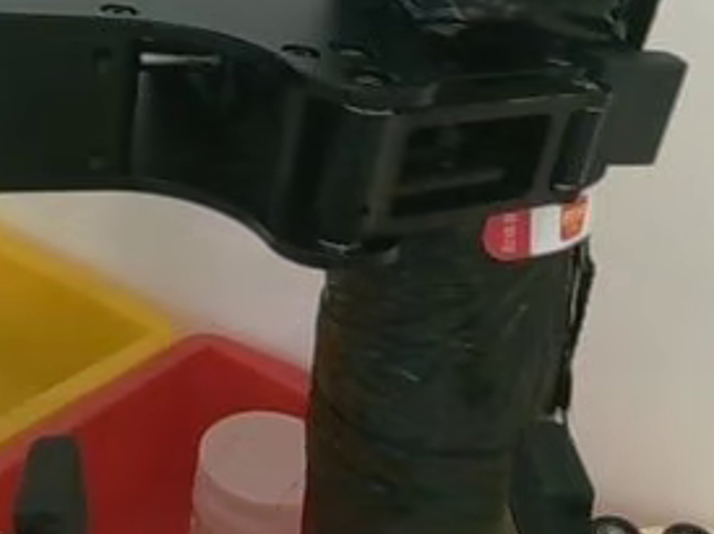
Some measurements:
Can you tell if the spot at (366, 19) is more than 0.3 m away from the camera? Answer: no
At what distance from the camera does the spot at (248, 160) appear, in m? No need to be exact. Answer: In this image, the depth of the spot at (248, 160) is roughly 0.14 m.
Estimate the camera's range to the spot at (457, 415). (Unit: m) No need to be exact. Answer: Looking through the camera, the spot at (457, 415) is about 0.19 m away.
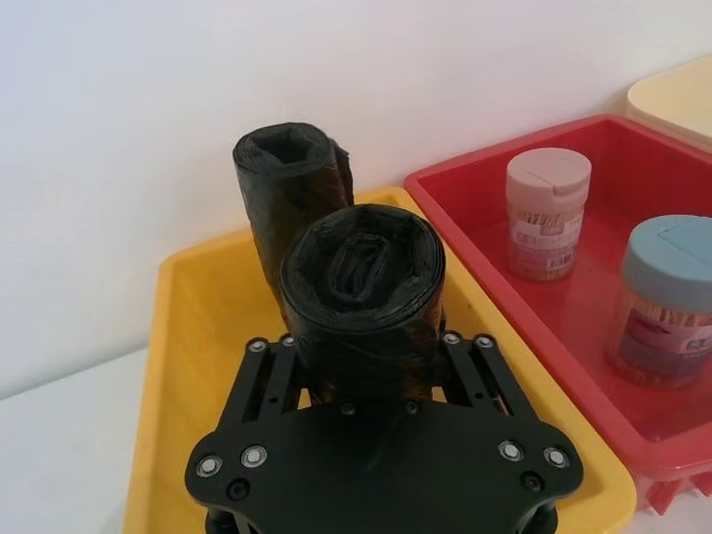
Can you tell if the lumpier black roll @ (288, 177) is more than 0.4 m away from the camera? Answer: no
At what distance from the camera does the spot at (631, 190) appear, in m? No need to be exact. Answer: In this image, the depth of the spot at (631, 190) is roughly 0.34 m.
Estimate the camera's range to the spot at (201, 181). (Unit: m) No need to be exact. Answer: Looking through the camera, the spot at (201, 181) is about 0.29 m away.
